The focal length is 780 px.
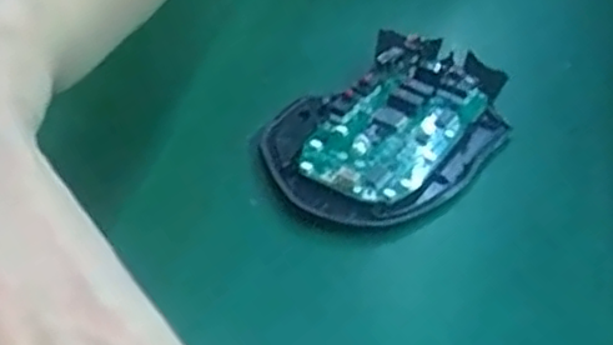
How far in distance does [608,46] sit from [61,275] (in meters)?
0.48

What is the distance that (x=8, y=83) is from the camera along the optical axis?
0.14 m

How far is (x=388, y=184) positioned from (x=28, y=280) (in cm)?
15.9

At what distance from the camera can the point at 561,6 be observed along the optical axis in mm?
569

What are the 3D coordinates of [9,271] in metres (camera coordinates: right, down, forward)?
(-0.048, 0.016, 0.126)

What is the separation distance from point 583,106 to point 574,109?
1.5 cm

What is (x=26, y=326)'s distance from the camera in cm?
12.2

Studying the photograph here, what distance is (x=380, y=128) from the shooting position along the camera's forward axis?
0.29 metres

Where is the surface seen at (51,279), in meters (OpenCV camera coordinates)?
(-0.042, 0.018, 0.129)

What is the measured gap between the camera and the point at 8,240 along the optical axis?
12.9 cm

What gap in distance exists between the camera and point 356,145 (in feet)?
0.93

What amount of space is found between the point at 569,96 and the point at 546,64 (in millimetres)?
33

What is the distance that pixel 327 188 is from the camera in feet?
0.87

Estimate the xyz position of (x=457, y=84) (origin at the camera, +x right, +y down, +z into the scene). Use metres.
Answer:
(0.060, -0.035, 0.308)

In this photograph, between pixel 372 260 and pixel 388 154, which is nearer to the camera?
pixel 388 154

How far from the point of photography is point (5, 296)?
4.85 inches

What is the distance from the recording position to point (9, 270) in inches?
4.96
